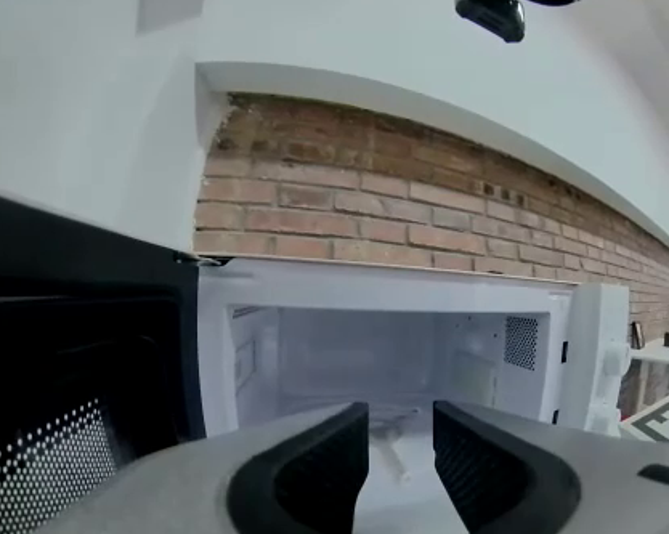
Looking at the surface at <373, 481> and the surface at <443, 127>, the camera sits closer to the surface at <373, 481>.
The camera sees the surface at <424, 488> at a depth of 166 mm.
The surface at <446, 287> has a depth from the camera of 160 mm.
In the real scene, the surface at <446, 287> and the surface at <466, 257> are separated by 471 mm, point to point.
The range from the camera to the surface at <458, 140> is 595 mm.
Taking depth into account, the surface at <543, 384> and the surface at <424, 488> are 159 mm apart.
Of the surface at <466, 257> and the surface at <543, 384>, the more remote from the camera is the surface at <466, 257>.
As the crow flies, the surface at <458, 140> to the surface at <443, 127> is 108 mm.
